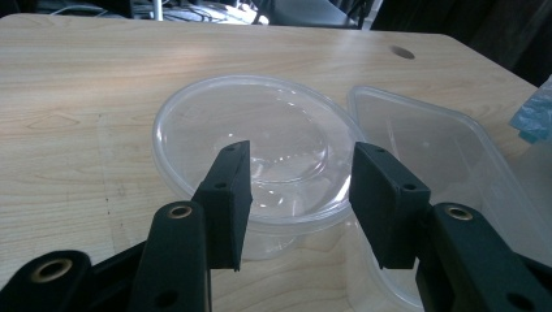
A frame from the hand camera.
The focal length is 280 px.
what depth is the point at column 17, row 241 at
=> About 0.150 m.
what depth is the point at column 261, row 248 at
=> About 0.178 m.
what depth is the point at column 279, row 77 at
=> About 0.335 m.
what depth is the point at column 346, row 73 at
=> About 0.386 m.
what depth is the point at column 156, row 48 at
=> About 0.318 m.
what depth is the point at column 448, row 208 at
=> About 0.069 m.
